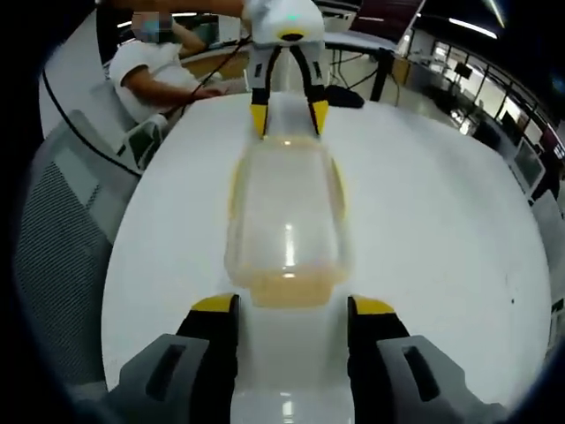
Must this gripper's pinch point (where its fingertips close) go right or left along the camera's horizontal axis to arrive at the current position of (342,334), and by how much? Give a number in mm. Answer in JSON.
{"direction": "right", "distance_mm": 30}

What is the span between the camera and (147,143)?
63.4 cm

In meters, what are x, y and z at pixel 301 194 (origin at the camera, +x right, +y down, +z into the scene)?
(0.012, -0.021, 0.193)

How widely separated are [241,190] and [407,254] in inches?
7.30

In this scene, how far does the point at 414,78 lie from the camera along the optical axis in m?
2.64

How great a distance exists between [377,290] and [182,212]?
20.7 cm

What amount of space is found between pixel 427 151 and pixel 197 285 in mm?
400

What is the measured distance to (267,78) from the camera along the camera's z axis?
18.2 centimetres

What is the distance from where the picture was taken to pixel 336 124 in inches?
10.95

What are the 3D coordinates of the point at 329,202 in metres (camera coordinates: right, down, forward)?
(0.041, -0.012, 0.188)

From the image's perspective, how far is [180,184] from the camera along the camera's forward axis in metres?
0.20

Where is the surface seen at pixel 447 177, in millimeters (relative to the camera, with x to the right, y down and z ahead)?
(266, -62, 229)

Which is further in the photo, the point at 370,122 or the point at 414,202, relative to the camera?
the point at 370,122

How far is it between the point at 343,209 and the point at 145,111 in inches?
31.08

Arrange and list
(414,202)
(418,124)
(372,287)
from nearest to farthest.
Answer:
(372,287), (414,202), (418,124)

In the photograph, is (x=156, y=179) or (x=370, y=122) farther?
(x=370, y=122)

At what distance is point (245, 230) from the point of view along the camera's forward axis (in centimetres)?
16.8

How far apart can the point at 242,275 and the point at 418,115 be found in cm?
54.5

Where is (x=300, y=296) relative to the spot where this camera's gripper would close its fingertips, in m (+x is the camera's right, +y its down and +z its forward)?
(-0.003, 0.008, 0.007)

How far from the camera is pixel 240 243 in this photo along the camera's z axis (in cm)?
16.2

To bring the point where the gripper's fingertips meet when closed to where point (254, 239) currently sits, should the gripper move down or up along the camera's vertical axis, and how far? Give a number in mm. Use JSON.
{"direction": "up", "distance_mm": 33}

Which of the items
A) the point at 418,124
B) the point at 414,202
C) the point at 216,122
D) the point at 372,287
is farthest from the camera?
the point at 418,124

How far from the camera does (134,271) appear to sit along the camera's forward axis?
0.14 meters

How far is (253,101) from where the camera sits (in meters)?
0.20

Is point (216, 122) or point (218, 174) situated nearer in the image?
point (218, 174)

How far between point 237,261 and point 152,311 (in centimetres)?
10.1

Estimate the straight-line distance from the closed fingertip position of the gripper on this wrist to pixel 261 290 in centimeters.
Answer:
3.4
